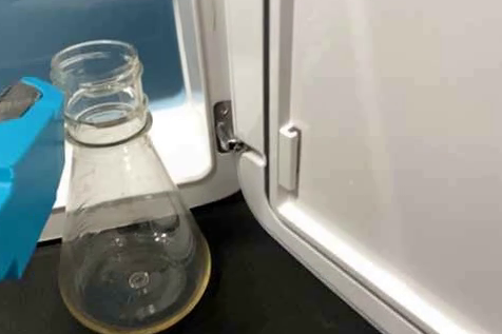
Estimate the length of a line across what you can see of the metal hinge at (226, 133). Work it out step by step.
True size ≈ 2.8 cm
Endpoints: (216, 103), (233, 151)
Size in the image = √((233 - 216)² + (151 - 103)²) = 51 px
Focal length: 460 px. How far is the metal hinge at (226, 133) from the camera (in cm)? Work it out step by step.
Distance = focal length × true size / size in the image = 460 × 2.8 / 51 = 25.3 cm
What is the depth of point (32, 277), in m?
0.290
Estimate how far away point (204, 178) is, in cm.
28.5
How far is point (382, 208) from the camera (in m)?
0.192
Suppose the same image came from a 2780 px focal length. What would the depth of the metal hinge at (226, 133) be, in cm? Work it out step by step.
Distance = focal length × true size / size in the image = 2780 × 2.8 / 51 = 152.6 cm
